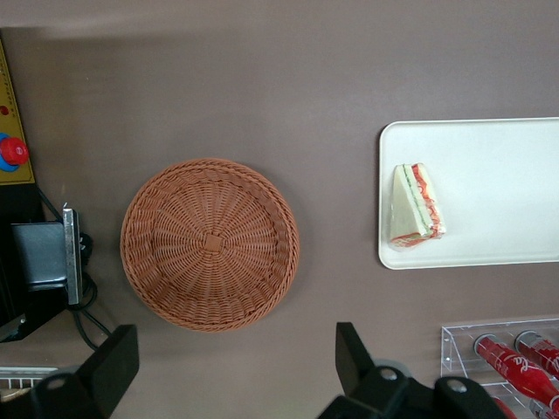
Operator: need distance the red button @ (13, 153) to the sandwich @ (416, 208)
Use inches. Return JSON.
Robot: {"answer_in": 24.5}
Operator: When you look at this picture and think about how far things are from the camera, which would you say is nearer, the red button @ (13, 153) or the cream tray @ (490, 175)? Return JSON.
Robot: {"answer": "red button"}
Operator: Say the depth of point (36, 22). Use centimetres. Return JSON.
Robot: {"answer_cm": 55.0}
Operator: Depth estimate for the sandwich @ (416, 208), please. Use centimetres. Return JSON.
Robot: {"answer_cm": 54.2}
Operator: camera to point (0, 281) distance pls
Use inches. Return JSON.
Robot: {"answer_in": 19.0}
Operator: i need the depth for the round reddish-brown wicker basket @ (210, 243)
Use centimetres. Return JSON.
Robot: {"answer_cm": 60.0}
